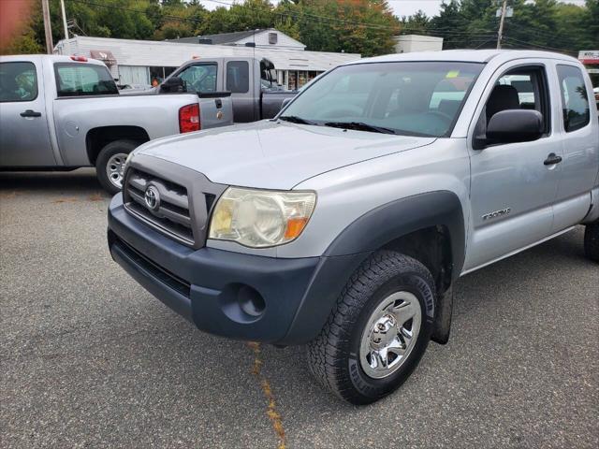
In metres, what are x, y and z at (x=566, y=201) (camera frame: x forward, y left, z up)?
(3.57, -2.01, 0.17)

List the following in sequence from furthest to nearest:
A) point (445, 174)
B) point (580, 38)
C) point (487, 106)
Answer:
point (580, 38) > point (487, 106) > point (445, 174)

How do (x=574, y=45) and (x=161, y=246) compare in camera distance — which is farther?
(x=574, y=45)

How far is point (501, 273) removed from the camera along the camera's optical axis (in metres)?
4.15

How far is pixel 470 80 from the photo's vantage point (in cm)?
285

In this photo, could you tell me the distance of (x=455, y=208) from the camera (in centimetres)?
247

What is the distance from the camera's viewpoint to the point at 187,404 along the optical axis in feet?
7.88

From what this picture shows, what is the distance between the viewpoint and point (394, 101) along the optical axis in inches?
122

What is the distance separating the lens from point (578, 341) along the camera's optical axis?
3070mm

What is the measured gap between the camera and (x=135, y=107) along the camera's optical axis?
20.0 ft

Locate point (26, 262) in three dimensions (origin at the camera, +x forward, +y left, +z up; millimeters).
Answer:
(4137, 2374, -330)

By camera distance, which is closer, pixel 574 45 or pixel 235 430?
pixel 235 430

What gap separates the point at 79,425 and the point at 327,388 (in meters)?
1.19

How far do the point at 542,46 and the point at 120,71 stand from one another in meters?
59.8

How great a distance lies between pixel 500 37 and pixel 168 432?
148 feet

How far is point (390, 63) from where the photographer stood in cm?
345

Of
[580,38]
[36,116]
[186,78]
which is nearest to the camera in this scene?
[36,116]

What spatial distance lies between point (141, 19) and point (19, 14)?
6793 centimetres

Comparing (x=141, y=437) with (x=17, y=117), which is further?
(x=17, y=117)

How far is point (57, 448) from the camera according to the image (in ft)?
6.89

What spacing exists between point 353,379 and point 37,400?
1589 mm

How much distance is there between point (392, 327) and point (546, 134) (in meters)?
1.90

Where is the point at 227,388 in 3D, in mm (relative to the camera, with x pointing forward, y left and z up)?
(2539, 382, -877)
